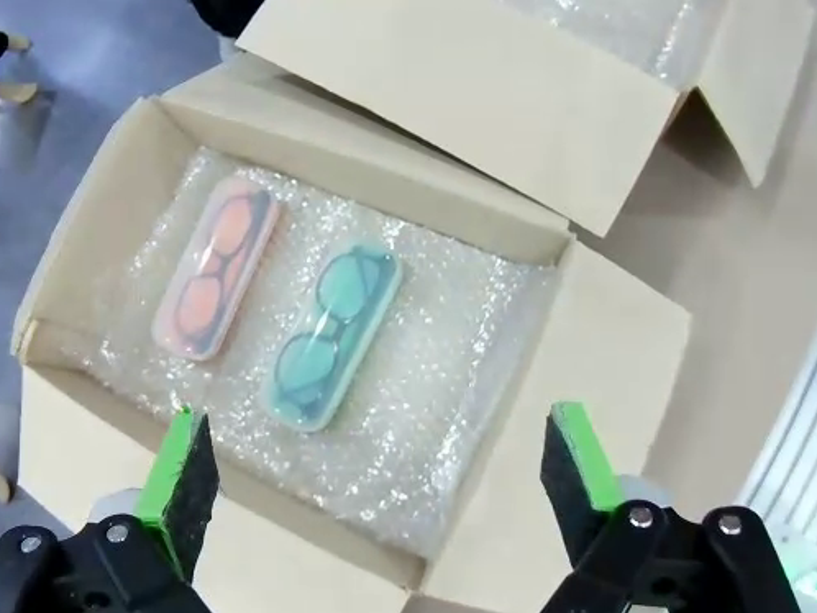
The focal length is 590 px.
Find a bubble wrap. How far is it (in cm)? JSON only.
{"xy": [383, 469], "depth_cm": 44.6}
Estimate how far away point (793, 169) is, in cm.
44.0
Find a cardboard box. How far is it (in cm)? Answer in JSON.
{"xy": [451, 64], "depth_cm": 43.6}
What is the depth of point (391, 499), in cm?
43.8
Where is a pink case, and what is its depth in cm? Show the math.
Pixel: (233, 228)
Endpoints: (176, 355), (255, 183)
Span in the image = sqrt((255 - 176)**2 + (355 - 183)**2) = 189 px
True span ~ 17.0 cm
Depth = focal length * true span / span in the image = 590 * 17.0 / 189 = 53.1 cm
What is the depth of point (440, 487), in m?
0.413
